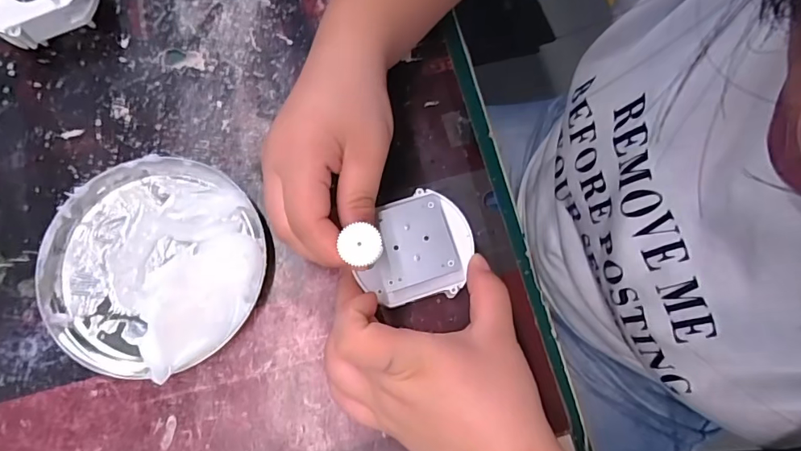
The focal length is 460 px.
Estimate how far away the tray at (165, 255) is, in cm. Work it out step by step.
Endpoints: (36, 266), (268, 266)
True size ≈ 13.6 cm
Apparent size = 268 - 36 = 232 px
Distance from the camera = focal length · true size / apparent size = 460 · 13.6 / 232 = 27.0 cm
